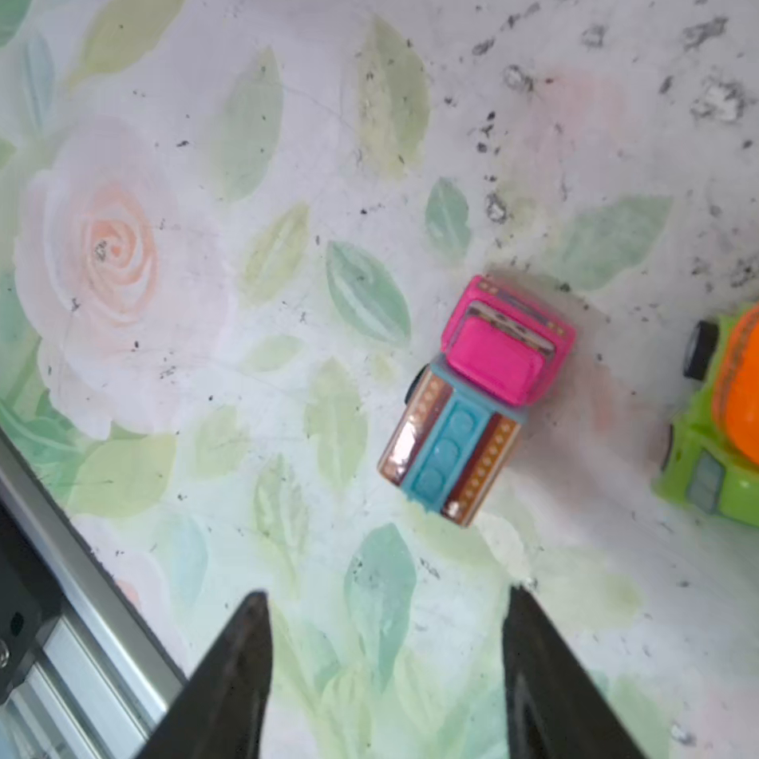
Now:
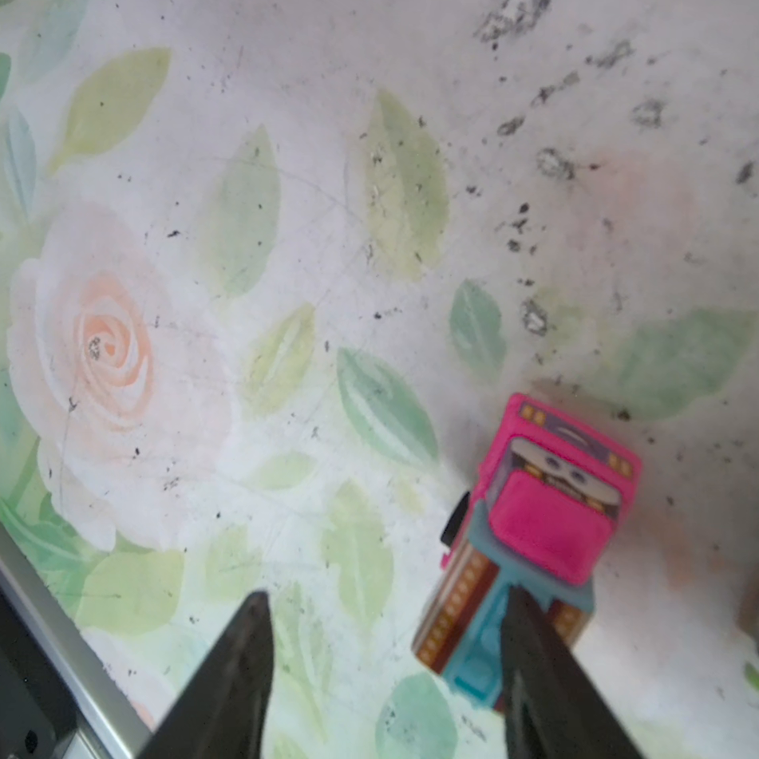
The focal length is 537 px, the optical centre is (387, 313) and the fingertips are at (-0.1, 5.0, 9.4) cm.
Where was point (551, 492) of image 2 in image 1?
[497, 334]
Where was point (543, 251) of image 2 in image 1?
[506, 151]
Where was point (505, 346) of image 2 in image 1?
[471, 234]
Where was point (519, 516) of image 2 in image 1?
[471, 353]
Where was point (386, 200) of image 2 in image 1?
[376, 111]
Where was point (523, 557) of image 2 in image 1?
[471, 382]
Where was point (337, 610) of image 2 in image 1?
[315, 475]
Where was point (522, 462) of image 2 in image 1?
[477, 313]
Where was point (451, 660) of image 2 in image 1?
[408, 473]
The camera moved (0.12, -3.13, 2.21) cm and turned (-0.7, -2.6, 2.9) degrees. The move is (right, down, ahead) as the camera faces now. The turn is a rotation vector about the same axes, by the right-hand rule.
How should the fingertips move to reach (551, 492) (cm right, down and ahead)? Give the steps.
Same point in image 1: (497, 334)
Lens distortion: small
Without the rotation = (497, 334) rotated by (0.7, 2.6, -2.9) degrees = (523, 321)
Shift in y = 321 - 492 = -171 px
Pixels from centre = 321 - 313 = 8 px
Depth = (focal length * move down - pixels from centre * move ahead) / shift = (537 * (-3.13) - 8 * 2.21) / (-171) = (-1680.81 - 17.68) / (-171) = -1698.49 / (-171) = 9.9 cm
Right of the camera: about 3.0 cm
Down from the camera: about 3.1 cm
From the fingertips = (right, down, depth) - fingertips = (3.0, 3.1, 9.9) - (-0.1, 5.0, 9.4) = (3.1, -1.9, 0.5) cm
Between the fingers? maybe
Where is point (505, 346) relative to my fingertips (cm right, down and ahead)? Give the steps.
Same point in image 1: (471, 234)
Lens distortion: small
Without the rotation = (471, 234) rotated by (0.7, 2.6, -2.9) degrees = (492, 222)
Shift in y = 222 - 346 = -124 px
Pixels from centre = 222 - 313 = -91 px
Depth = (focal length * move down - pixels from centre * move ahead) / shift = (537 * (-3.13) - (-91) * 2.21) / (-124) = (-1680.81 - (-201.11)) / (-124) = -1479.7 / (-124) = 11.9 cm
Right of the camera = (x - centre x) * depth / focal length = (505 - 387) * 11.9 / 537 = 2.6 cm
Down from the camera = (y - centre y) * depth / focal length = (346 - 313) * 11.9 / 537 = 0.7 cm
From the fingertips = (right, down, depth) - fingertips = (2.6, 0.7, 11.9) - (-0.1, 5.0, 9.4) = (2.7, -4.3, 2.5) cm
Between the fingers? no
